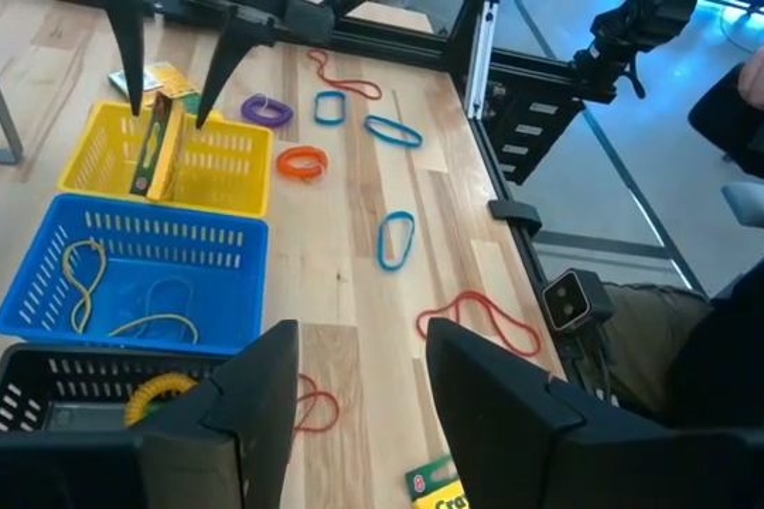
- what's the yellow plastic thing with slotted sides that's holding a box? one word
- Basket
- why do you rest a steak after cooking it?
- Resting lets the juices redistribute so less runs out when you cut it.
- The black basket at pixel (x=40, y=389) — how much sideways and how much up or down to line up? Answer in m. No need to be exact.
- Left: 0.19 m, down: 0.11 m.
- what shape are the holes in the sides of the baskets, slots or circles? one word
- Slots
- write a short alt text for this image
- Robot grippers over a wooden table with plastic baskets, colored bands and crayon boxes.
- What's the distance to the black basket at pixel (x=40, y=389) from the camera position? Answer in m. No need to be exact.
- Roughly 0.28 m.
